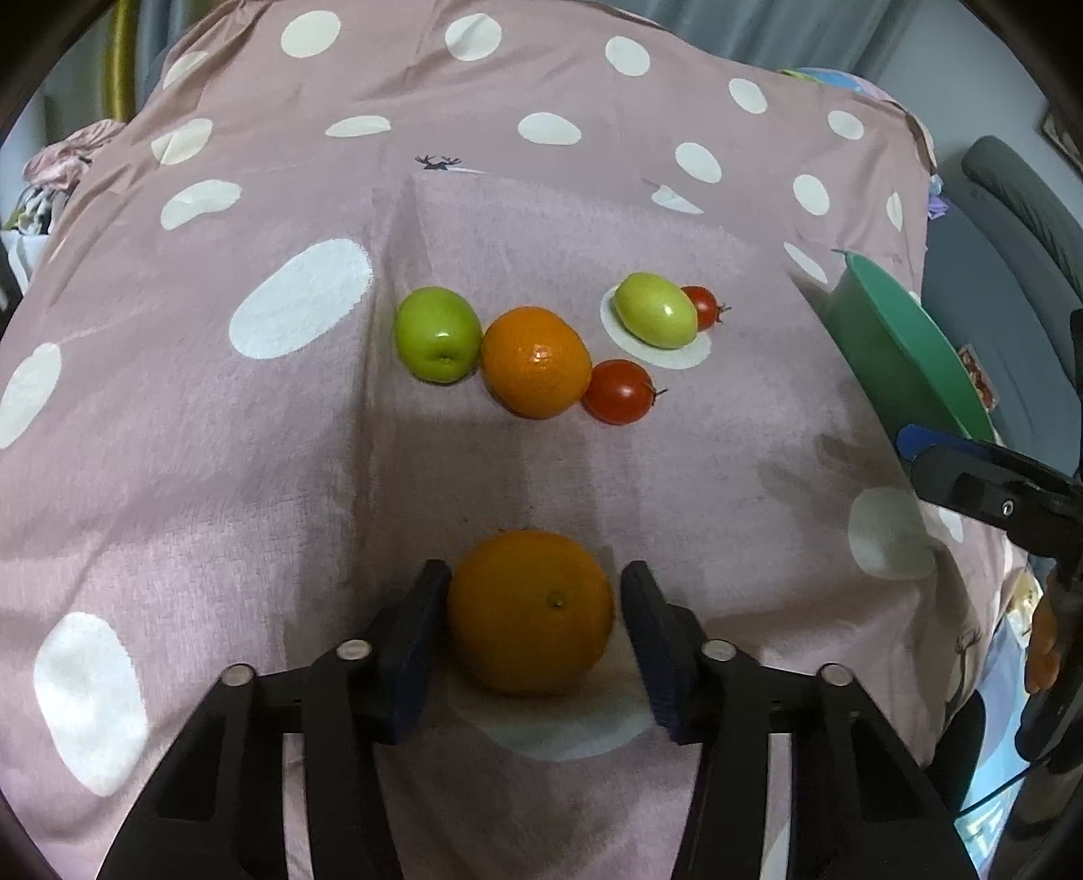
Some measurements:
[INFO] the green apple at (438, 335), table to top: 2.4 cm
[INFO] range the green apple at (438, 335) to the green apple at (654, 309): 10.8 cm
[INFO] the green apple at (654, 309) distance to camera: 19.0 cm
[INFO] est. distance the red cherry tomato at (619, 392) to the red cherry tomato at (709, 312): 10.4 cm
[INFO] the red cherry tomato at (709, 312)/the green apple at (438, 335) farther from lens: The red cherry tomato
